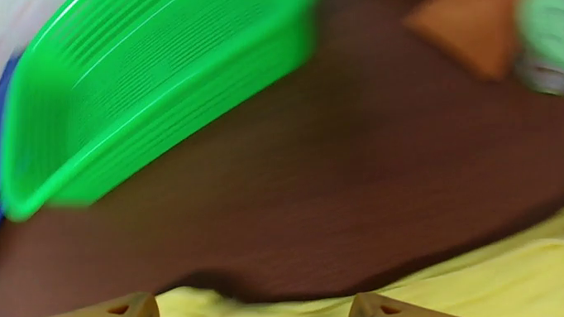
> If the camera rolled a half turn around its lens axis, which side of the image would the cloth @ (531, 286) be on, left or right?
left
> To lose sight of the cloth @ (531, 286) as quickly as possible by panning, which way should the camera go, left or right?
left
